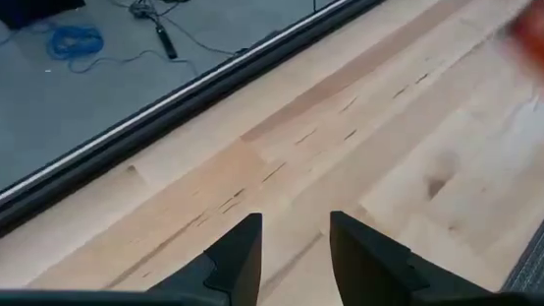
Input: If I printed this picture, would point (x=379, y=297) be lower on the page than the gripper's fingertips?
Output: Yes
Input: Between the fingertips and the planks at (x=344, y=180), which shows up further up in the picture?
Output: The planks at (x=344, y=180)
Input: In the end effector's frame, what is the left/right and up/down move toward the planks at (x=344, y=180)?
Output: Right: 6.4 centimeters, down: 5.8 centimeters
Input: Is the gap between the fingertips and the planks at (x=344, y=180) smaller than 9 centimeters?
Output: No
